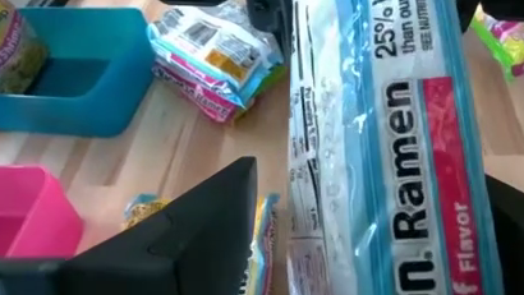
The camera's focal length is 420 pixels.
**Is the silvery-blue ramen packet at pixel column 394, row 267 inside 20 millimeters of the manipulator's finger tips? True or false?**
False.

